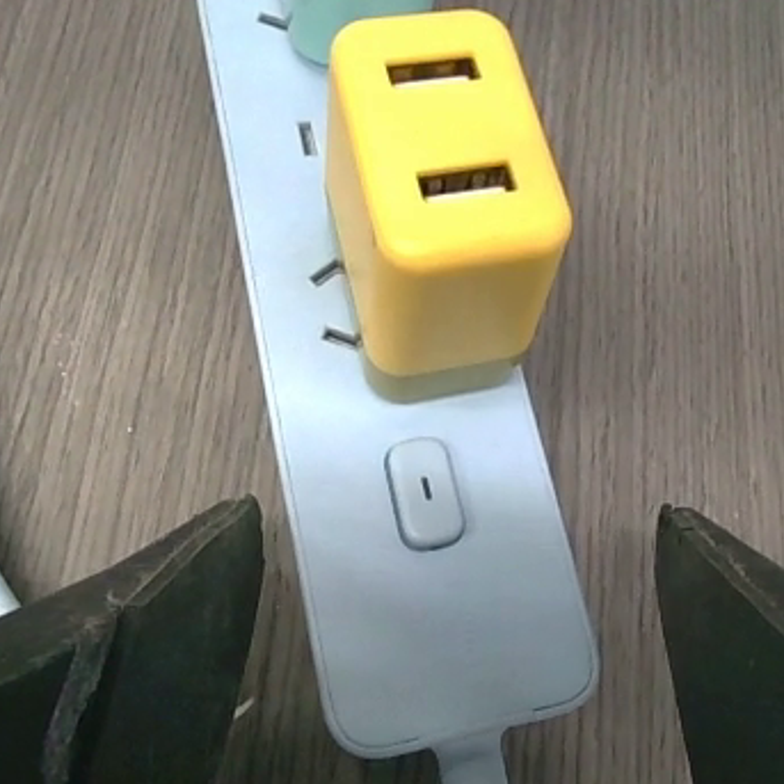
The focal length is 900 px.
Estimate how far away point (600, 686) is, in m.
0.16
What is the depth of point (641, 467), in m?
0.18
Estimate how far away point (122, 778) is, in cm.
9.5
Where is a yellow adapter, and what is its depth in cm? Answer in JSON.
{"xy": [451, 211], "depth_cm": 11.0}
